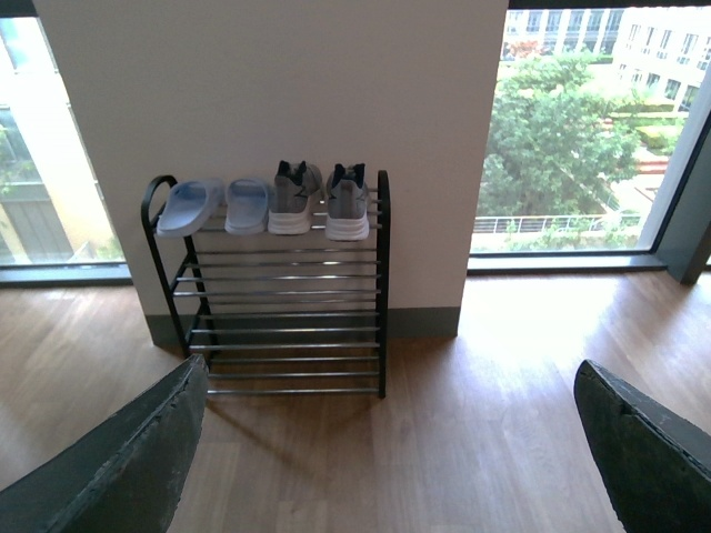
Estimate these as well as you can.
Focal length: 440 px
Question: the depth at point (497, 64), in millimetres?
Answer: 868

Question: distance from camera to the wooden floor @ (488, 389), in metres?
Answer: 1.133

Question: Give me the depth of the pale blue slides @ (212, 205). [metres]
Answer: 0.909

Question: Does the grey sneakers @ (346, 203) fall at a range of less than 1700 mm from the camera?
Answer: yep

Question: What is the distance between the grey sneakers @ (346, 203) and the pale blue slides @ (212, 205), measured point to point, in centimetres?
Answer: 27.7

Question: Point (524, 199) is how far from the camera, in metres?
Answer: 1.575

